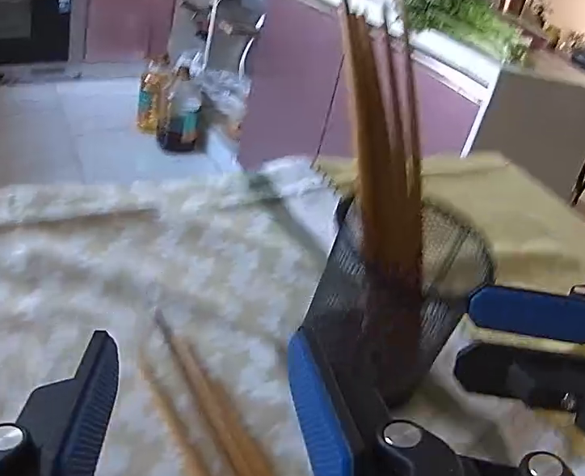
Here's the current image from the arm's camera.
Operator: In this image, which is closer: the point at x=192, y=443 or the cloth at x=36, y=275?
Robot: It's the point at x=192, y=443.
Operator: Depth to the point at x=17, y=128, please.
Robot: It's roughly 172.7 cm from the lens.
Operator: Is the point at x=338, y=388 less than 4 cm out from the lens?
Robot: No
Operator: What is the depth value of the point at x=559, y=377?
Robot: Depth: 13.7 cm.
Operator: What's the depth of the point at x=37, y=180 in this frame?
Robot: It's about 150.3 cm away.
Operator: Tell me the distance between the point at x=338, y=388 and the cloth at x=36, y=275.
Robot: My estimate is 24.0 cm.
